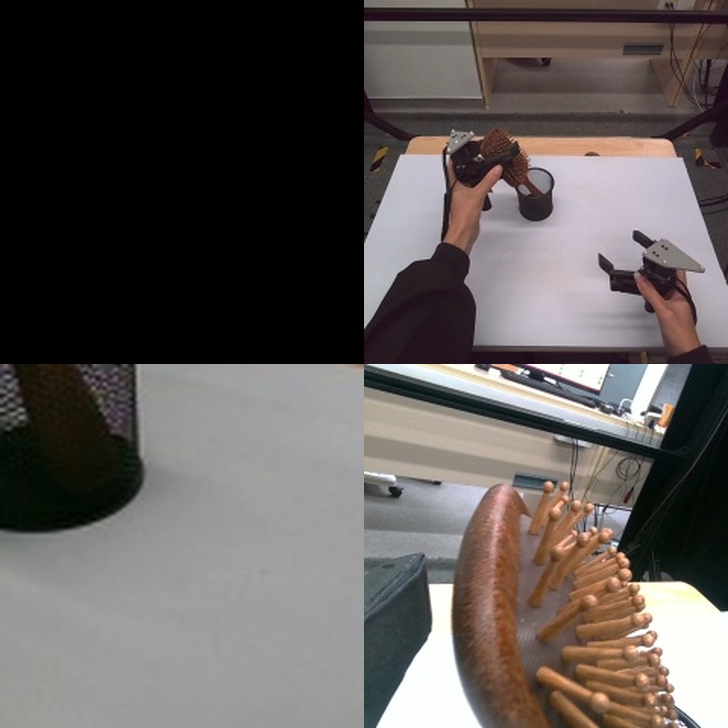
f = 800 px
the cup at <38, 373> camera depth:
27.6 cm
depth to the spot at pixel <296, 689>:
23.8 cm
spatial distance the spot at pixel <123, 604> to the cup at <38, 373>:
8.6 cm
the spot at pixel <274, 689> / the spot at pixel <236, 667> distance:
1.4 cm
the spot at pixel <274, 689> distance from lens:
23.8 cm
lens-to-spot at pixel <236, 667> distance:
24.5 cm
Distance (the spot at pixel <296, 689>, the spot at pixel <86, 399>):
12.8 cm
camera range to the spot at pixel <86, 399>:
28.9 cm
